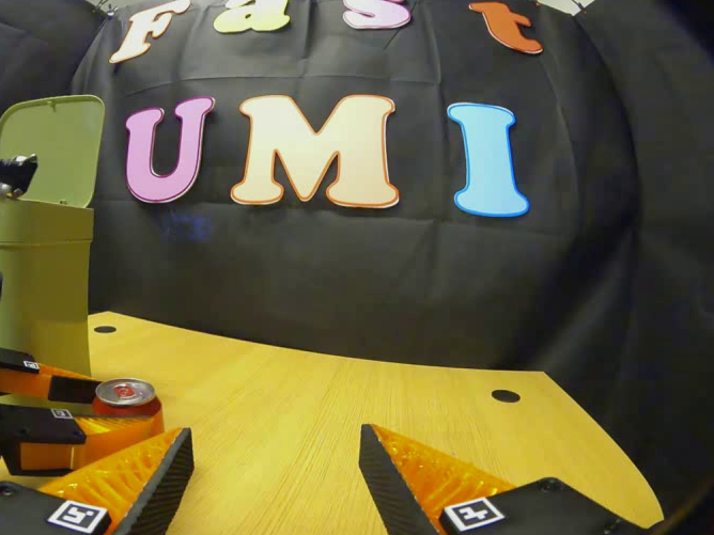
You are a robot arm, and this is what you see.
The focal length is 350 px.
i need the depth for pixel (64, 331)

Maybe 24.4cm.

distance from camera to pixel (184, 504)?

Estimated at 18.8cm.

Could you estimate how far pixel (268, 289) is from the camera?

It's about 69.6cm away.

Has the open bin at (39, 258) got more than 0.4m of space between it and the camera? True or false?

False

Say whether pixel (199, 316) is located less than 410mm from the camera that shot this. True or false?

False

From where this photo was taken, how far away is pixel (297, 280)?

Around 68.8cm.

